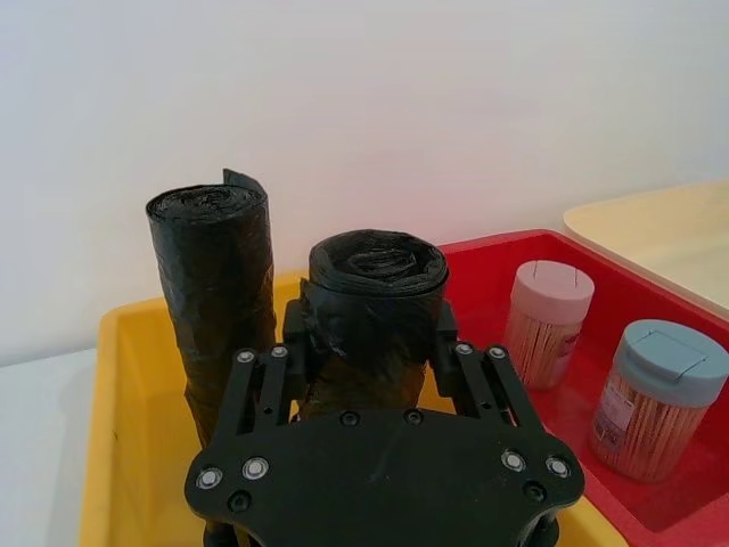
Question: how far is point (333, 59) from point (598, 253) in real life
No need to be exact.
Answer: 10 in.

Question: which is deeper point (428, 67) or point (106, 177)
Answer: Point (428, 67).

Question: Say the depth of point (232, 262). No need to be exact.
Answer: 7 in.

